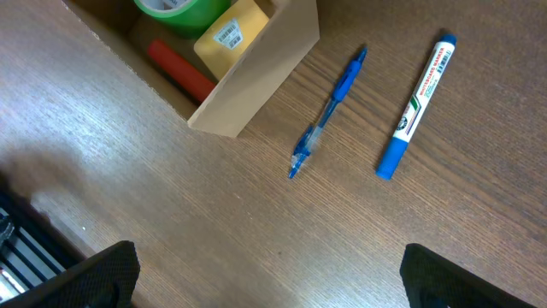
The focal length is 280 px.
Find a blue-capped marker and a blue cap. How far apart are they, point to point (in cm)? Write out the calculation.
Blue-capped marker: pixel (443, 50), depth ≈ 24.2 cm
Blue cap: pixel (397, 145), depth ≈ 25.0 cm
Gap across the image ≈ 9.1 cm
Depth gap = 25.0 − 24.2 = 0.8 cm
Straight-line distance = √(gap across the image² + depth gap²) = √(9.1² + 0.8²) = 9.1 cm
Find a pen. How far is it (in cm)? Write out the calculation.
Pixel: (308, 140)
Edge pixels: (289, 173), (364, 48)
Size in the image = √((364 − 289)² + (173 − 48)²) = 146 px
Actual size ≈ 14.1 cm
Distance from the camera = focal length × actual size ÷ size in the image = 280 × 14.1 ÷ 146 = 27.0 cm
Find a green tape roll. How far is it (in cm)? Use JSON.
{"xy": [189, 18], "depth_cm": 26.7}
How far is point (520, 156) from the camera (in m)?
0.241
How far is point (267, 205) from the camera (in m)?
0.288
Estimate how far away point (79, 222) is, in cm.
33.9
